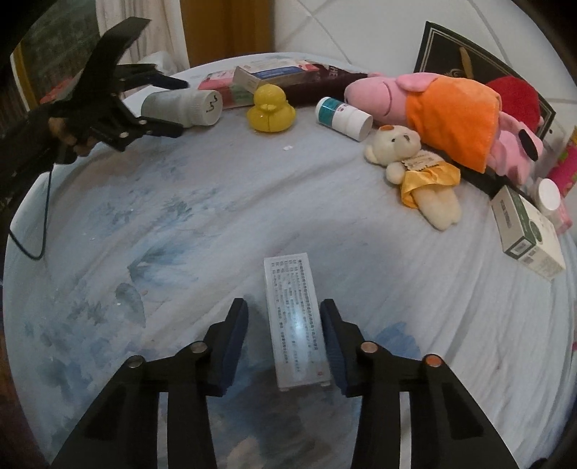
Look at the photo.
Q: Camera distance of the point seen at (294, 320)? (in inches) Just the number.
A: 4.2
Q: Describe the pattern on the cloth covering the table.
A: The cloth has a blotchy, marbled pattern in blue and grey.
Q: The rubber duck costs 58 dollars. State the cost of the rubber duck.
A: The rubber duck costs 58 dollars.
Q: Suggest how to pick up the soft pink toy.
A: Grip its body gently.
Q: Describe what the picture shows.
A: Two black grippers are at a table with a blotchy blue-grey cloth, where plush toys, a rubber duck, boxes and other small items are spread around a white rectangular object.
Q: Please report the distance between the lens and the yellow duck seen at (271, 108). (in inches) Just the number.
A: 7.3
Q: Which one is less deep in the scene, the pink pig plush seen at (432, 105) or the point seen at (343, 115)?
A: pink pig plush
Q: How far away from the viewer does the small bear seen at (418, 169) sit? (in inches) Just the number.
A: 6.1
